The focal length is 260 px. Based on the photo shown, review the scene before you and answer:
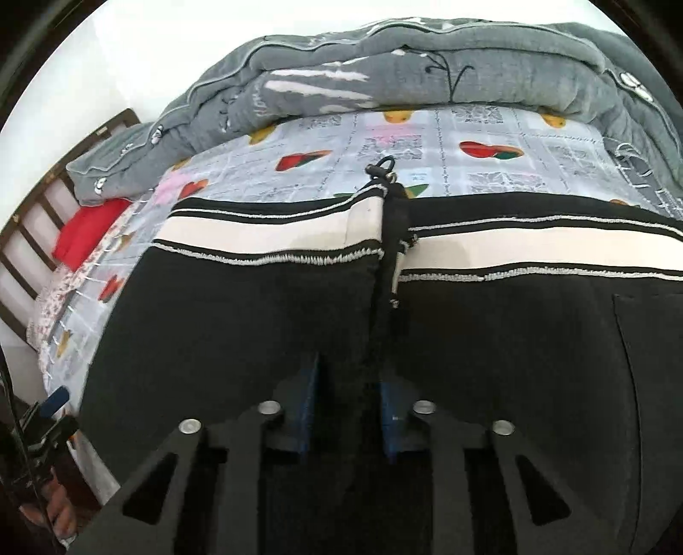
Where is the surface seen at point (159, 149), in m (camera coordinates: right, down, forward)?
(-0.483, -0.365, 0.480)

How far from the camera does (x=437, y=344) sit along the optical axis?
0.118m

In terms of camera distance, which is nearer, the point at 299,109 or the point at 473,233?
the point at 473,233

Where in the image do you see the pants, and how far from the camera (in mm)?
(239, 325), 144 mm

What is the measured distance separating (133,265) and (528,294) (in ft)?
1.414

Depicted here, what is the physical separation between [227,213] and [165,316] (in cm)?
9.6

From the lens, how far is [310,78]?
0.303 meters

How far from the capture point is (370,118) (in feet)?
1.089

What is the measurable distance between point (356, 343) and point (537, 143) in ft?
1.127

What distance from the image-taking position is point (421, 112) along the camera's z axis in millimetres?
311

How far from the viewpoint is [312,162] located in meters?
0.308

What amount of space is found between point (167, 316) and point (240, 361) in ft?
0.250

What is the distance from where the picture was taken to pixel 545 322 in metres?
0.104

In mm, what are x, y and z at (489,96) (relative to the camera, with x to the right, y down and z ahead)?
(203, -275, 257)

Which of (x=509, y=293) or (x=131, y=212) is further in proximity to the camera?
(x=131, y=212)

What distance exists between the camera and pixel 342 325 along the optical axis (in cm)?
12.3

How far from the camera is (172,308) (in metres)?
0.156
